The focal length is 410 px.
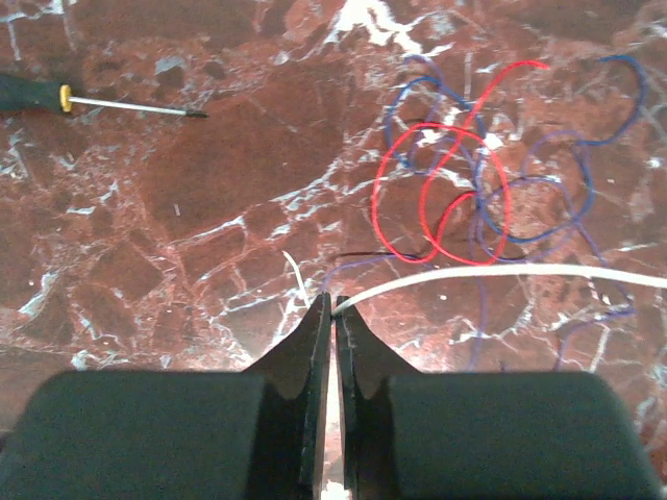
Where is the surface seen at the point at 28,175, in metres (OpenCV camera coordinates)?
(-0.176, -0.044, 0.232)

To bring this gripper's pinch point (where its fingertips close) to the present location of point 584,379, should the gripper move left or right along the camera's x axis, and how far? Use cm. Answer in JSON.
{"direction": "right", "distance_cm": 2.7}

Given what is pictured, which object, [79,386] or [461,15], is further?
[461,15]

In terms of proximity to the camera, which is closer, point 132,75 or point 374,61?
point 132,75

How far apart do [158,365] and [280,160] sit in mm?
154

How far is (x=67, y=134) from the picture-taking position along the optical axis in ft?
0.774

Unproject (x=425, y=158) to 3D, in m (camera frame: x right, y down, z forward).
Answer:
(0.067, -0.068, 0.298)

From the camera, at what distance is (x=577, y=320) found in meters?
0.349

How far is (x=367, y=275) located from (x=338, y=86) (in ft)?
0.433

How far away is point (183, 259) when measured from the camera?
0.259m

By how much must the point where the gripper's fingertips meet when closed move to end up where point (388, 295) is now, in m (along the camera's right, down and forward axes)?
(0.045, 0.014, 0.149)

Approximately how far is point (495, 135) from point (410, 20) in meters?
0.106

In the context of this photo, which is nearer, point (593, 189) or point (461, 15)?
point (461, 15)

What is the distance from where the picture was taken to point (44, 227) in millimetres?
237

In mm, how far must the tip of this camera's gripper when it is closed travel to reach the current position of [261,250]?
131

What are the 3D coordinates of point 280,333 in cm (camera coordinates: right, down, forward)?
(-3.7, 5.7, 28.0)

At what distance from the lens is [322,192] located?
0.280 meters

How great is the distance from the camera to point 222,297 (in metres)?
0.268

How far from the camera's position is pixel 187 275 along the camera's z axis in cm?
26.1

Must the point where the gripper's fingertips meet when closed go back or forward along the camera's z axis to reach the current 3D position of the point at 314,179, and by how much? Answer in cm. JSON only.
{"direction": "forward", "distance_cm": 12.8}

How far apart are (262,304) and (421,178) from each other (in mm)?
145

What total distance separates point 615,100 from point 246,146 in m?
0.309

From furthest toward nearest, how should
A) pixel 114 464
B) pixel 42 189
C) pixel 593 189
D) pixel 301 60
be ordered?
pixel 593 189 > pixel 301 60 > pixel 42 189 > pixel 114 464

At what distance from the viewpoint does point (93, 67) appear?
237 millimetres

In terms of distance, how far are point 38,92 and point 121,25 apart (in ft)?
0.204

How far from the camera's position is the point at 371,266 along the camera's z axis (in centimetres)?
29.4

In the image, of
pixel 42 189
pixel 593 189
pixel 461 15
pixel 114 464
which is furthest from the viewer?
pixel 593 189
